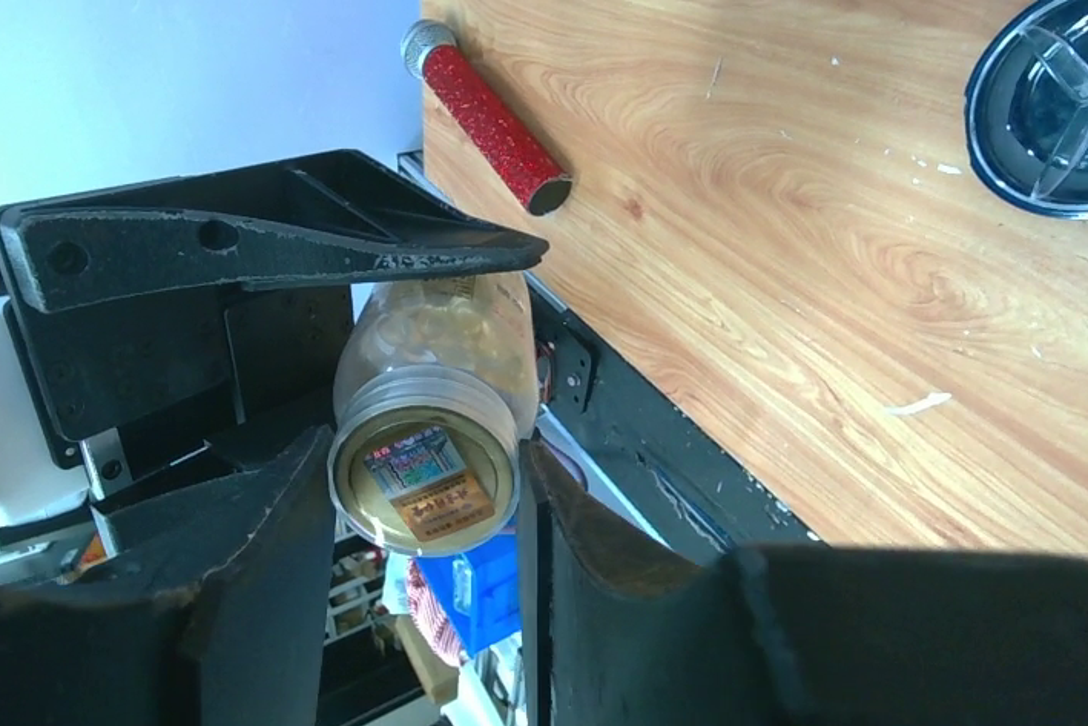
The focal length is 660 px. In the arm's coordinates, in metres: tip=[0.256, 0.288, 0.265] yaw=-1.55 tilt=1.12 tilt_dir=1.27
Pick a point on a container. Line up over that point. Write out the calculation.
Container: pixel (436, 379)
Where the gripper would land: (1046, 235)
Gap right in the picture ~ 0.005 m (measured parallel to the ground, though from here the point appears left of the landing spot)
Gap up in the picture ~ 0.022 m (measured parallel to the ground, though from here the point appears below the landing spot)
Picture right, in the arm's axes = (cos(yaw), sin(yaw)) = (cos(-1.55), sin(-1.55)) = (0.021, -1.000)
Picture up, in the arm's axes = (-sin(yaw), cos(yaw)) = (1.000, 0.021)
Move = gap right * picture right + gap up * picture up = 0.005 * (0.021, -1.000) + 0.022 * (1.000, 0.021) = (0.022, -0.005) m
New position = tip + move = (0.256, 0.288) + (0.022, -0.005) = (0.278, 0.283) m
Distance to move = sqrt(0.022**2 + (-0.005)**2) = 0.023 m
Lined up before the move (within 0.02 m)? 0.023 >= 0.02, so no
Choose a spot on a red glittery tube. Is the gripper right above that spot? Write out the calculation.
Red glittery tube: pixel (517, 157)
Where the gripper would land: (1046, 235)
Gap right in the picture ~ -0.325 m
Gap up in the picture ~ -0.050 m (measured parallel to the ground, though from here the point appears above the landing spot)
Picture right, in the arm's axes = (cos(yaw), sin(yaw)) = (cos(-1.55), sin(-1.55)) = (0.021, -1.000)
Picture up, in the arm's axes = (-sin(yaw), cos(yaw)) = (1.000, 0.021)
Move = gap right * picture right + gap up * picture up = -0.325 * (0.021, -1.000) + (-0.050) * (1.000, 0.021) = (-0.057, 0.324) m
New position = tip + move = (0.256, 0.288) + (-0.057, 0.324) = (0.199, 0.612) m
Distance to move = sqrt((-0.057)**2 + 0.324**2) = 0.329 m
Lined up (within 0.02 m)? 0.329 >= 0.02, so no
